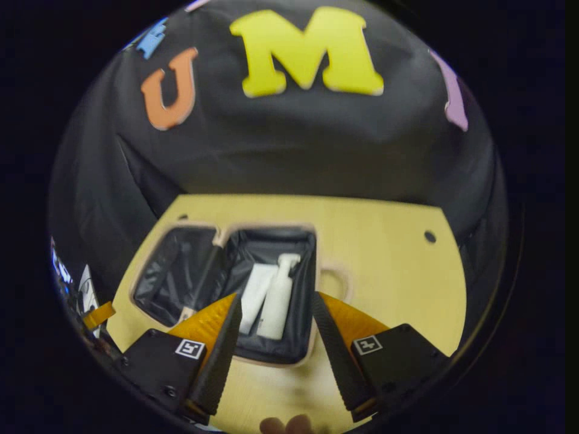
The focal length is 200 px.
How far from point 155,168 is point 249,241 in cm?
48.3

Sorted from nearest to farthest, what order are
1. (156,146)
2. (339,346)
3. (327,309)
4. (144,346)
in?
(144,346) → (339,346) → (327,309) → (156,146)

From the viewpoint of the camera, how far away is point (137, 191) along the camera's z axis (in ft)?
1.955

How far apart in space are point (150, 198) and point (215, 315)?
75.1cm

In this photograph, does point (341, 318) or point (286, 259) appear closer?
point (341, 318)

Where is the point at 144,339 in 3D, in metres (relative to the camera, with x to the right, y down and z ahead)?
(-0.070, 0.067, 0.058)

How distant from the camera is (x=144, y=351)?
0.049 metres

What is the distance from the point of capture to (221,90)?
17.44 inches

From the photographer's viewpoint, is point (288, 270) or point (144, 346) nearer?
point (144, 346)

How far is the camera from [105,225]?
57.6 cm

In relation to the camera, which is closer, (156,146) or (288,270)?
(288,270)

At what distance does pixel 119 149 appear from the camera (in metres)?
0.452

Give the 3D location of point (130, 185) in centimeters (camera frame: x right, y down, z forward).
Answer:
(-59.4, -15.5, 56.5)

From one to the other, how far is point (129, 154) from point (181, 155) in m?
0.203

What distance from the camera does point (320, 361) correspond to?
25.0 cm

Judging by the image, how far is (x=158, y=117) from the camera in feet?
1.453

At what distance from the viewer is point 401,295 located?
343 mm

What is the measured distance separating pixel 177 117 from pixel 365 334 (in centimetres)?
68.8

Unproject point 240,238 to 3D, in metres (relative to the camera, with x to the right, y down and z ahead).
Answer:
(-0.108, 0.053, 0.431)

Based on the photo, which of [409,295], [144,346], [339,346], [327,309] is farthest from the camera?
[409,295]

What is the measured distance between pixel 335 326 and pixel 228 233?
35.6 centimetres

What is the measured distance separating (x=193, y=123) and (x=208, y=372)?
0.670 m

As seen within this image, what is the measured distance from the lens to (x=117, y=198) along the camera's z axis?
0.568 meters
